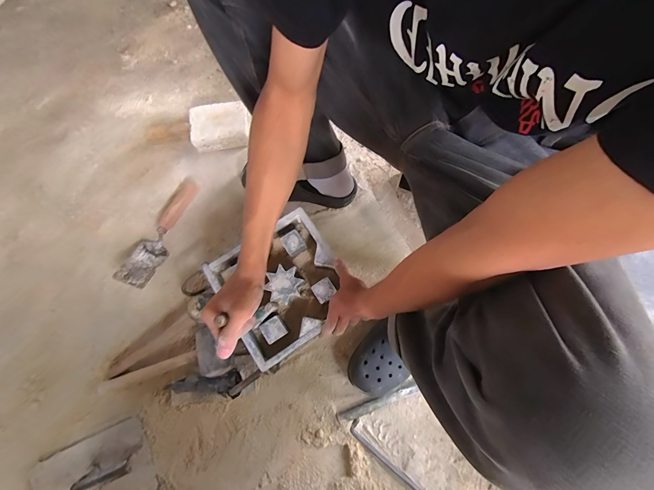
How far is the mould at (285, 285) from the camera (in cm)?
57.7
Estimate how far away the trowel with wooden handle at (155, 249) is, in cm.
68.5
